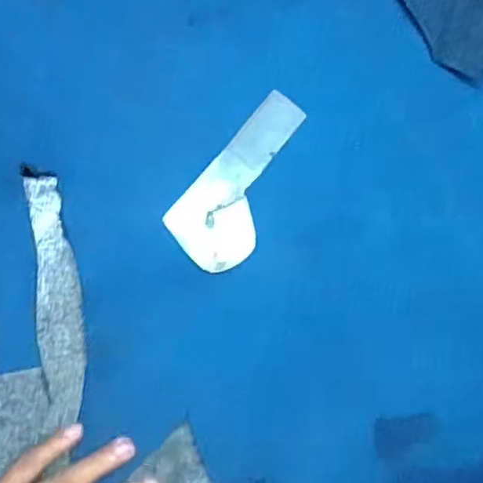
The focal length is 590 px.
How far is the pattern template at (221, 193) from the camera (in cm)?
43.3
